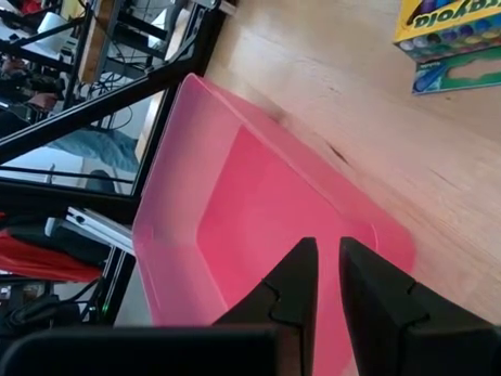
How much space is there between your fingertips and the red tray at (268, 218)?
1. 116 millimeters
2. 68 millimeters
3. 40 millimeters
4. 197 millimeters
4.
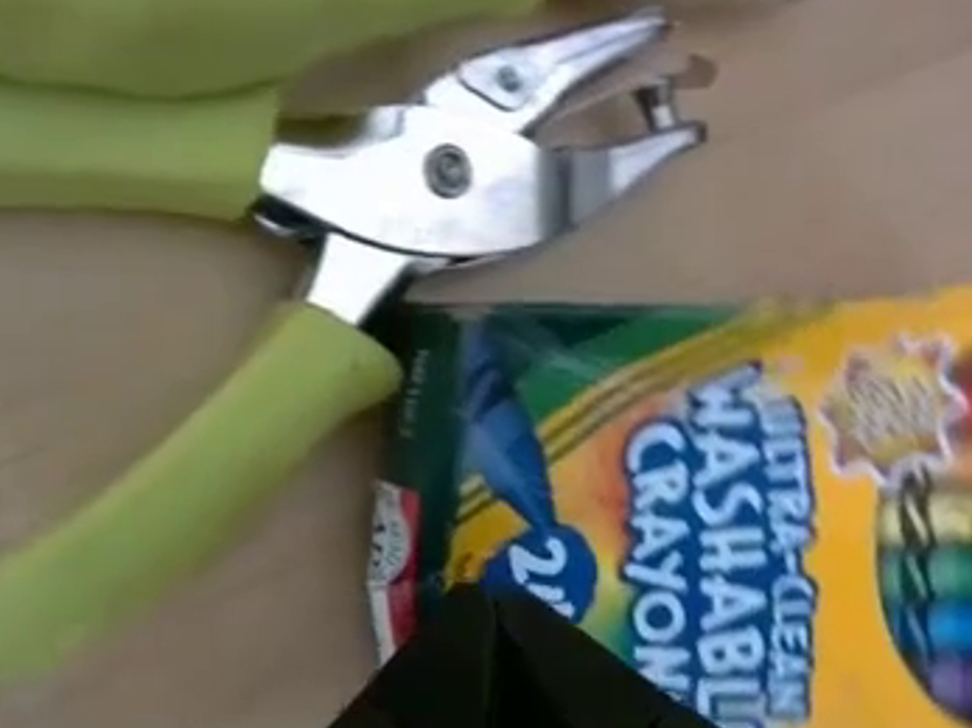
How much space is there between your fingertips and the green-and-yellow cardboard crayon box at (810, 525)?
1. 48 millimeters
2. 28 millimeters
1.
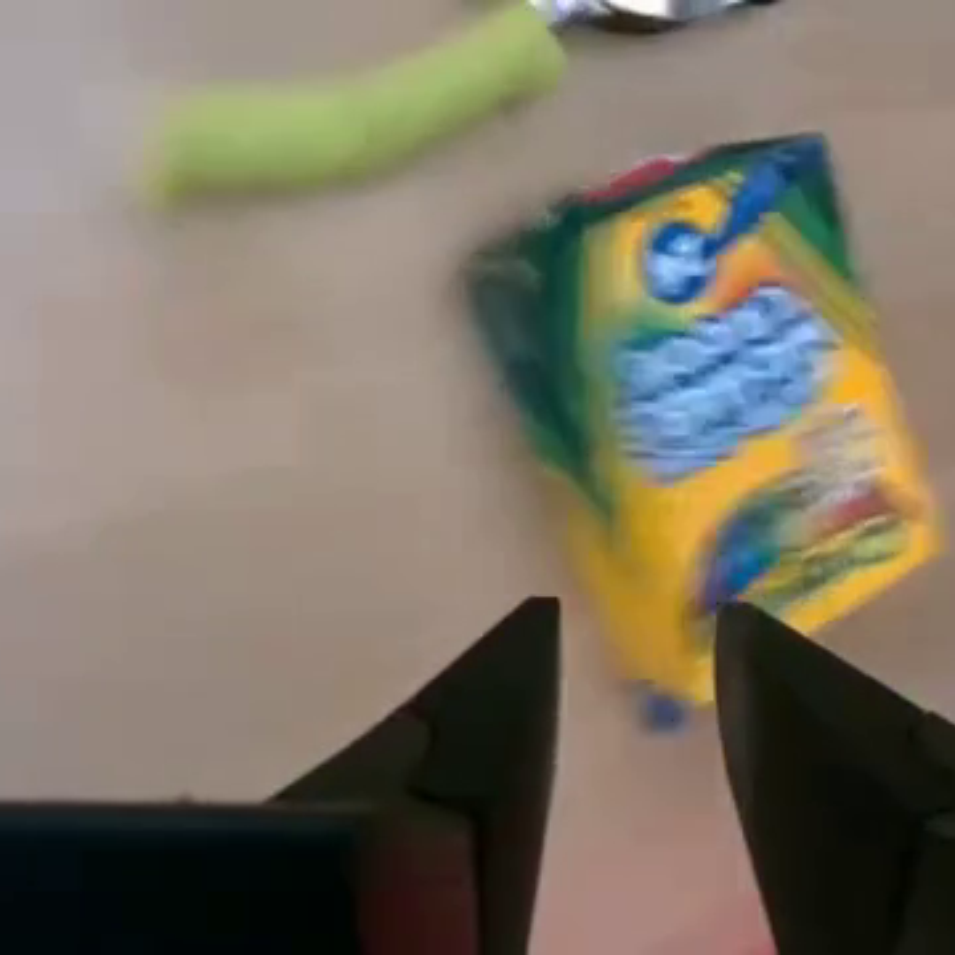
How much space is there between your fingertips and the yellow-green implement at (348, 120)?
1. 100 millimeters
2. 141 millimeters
1.
